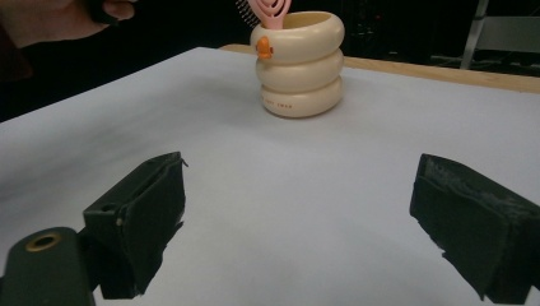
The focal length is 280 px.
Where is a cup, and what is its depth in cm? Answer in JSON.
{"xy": [298, 52], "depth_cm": 27.6}
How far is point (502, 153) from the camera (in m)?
0.23
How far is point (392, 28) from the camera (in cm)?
187.0
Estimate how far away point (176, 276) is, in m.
0.18
